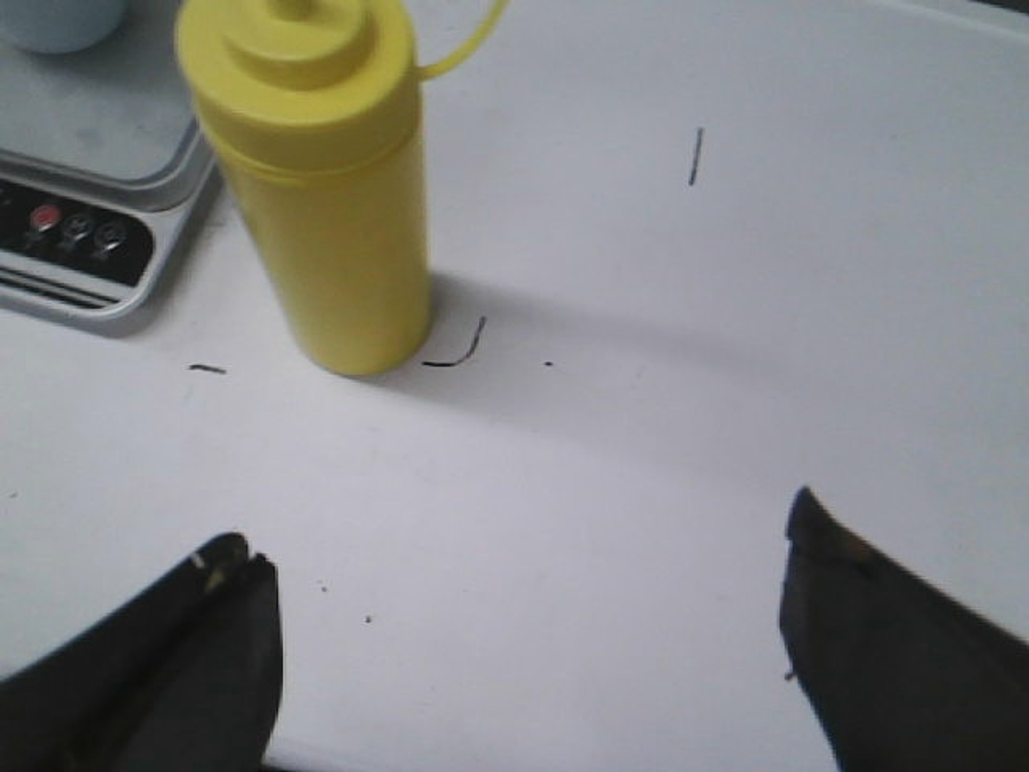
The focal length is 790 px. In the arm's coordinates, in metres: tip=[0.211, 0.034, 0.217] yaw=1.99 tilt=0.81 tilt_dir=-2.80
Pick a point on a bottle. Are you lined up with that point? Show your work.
Bottle: at (306, 87)
Spot straight below the gripper: (490, 685)
Gap right in the image ≈ -0.050 m
Gap up in the image ≈ 0.128 m
Image right, in the arm's axes = (cos(yaw), sin(yaw)) = (cos(1.99), sin(1.99)) = (-0.407, 0.913)
Image up, in the arm's axes = (-sin(yaw), cos(yaw)) = (-0.913, -0.407)
Move = gap right × image right + gap up × image up = -0.050 × (-0.407, 0.913) + 0.128 × (-0.913, -0.407) = (-0.097, -0.098) m
Target = tip + move = (0.211, 0.034) + (-0.097, -0.098) = (0.114, -0.064) m
Length of the move = √((-0.097)² + (-0.098)²) = 0.138 m
Lined up (within 0.02 m)? 0.138 ≥ 0.02, so no
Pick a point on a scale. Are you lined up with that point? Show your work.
Scale: at (105, 153)
Spot straight below the gripper: (490, 685)
Gap right in the image ≈ -0.163 m
Gap up in the image ≈ 0.209 m
Image right, in the arm's axes = (cos(yaw), sin(yaw)) = (cos(1.99), sin(1.99)) = (-0.407, 0.913)
Image up, in the arm's axes = (-sin(yaw), cos(yaw)) = (-0.913, -0.407)
Move = gap right × image right + gap up × image up = -0.163 × (-0.407, 0.913) + 0.209 × (-0.913, -0.407) = (-0.124, -0.234) m
Target = tip + move = (0.211, 0.034) + (-0.124, -0.234) = (0.087, -0.200) m
Length of the move = √((-0.124)² + (-0.234)²) = 0.265 m
Lined up (within 0.02 m)? 0.265 ≥ 0.02, so no
